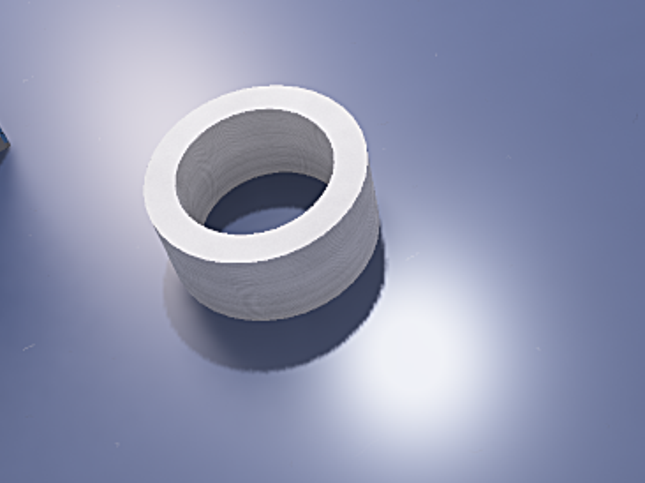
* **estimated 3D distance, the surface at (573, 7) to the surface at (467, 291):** 19.2 centimetres.
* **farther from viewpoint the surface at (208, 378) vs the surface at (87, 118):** The surface at (87, 118).
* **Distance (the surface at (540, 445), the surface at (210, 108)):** 22.3 centimetres.
